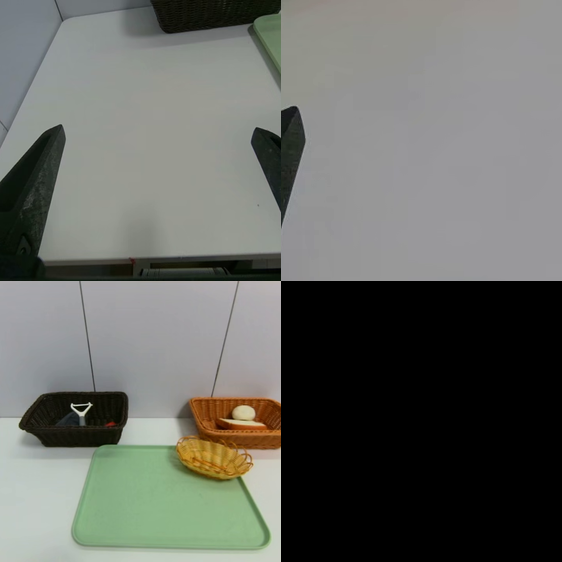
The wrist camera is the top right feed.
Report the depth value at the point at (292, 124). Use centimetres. Roughly 11.4 centimetres
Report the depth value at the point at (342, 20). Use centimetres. Roughly 43.8 centimetres
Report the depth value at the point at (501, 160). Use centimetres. Roughly 34.9 centimetres
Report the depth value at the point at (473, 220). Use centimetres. Roughly 31.9 centimetres
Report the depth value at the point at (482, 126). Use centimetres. Roughly 36.9 centimetres
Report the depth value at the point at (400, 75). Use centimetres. Roughly 39.8 centimetres
